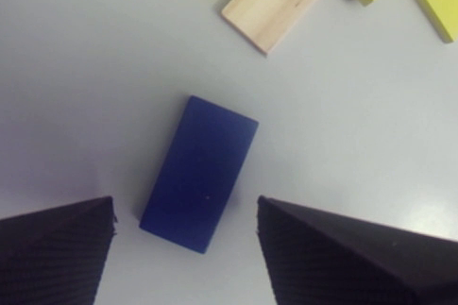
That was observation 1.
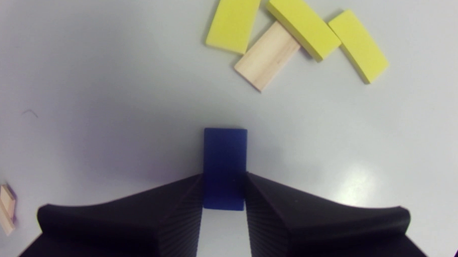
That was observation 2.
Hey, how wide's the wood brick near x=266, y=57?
2 centimeters.
